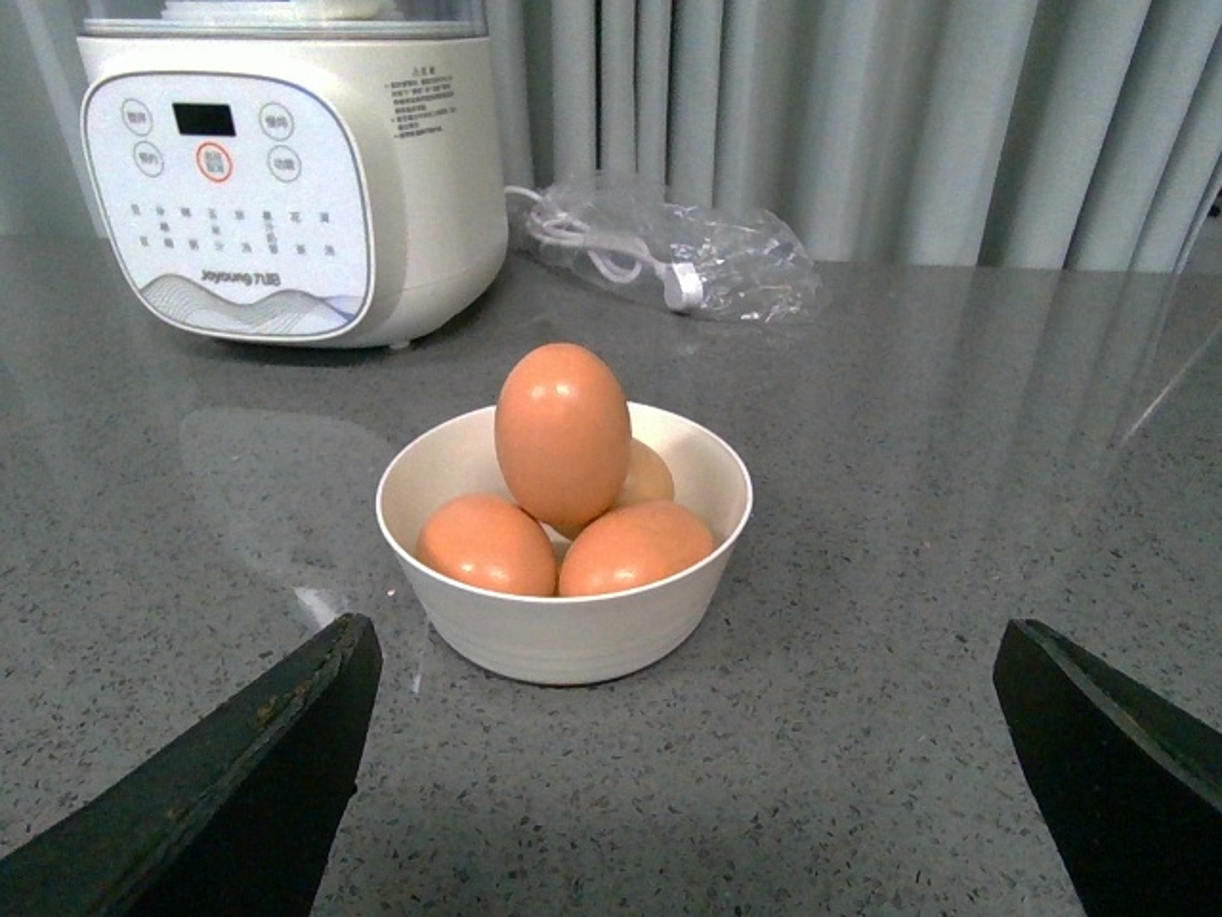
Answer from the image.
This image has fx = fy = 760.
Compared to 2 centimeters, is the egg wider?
Yes.
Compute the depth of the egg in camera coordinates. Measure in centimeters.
22.4 centimeters.
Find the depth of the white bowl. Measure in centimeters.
20.8 centimeters.
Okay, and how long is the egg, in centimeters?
6.0 centimeters.
